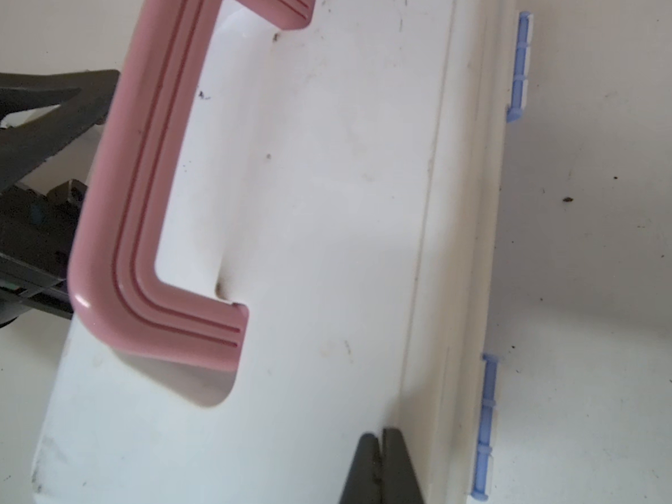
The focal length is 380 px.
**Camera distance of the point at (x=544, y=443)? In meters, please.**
0.191

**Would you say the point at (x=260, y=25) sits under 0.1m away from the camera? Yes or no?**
No

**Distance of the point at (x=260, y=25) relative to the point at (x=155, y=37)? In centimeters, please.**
4.7

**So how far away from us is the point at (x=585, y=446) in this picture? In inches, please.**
7.2

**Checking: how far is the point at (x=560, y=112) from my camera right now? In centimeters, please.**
21.8

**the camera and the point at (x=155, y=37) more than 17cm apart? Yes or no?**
No

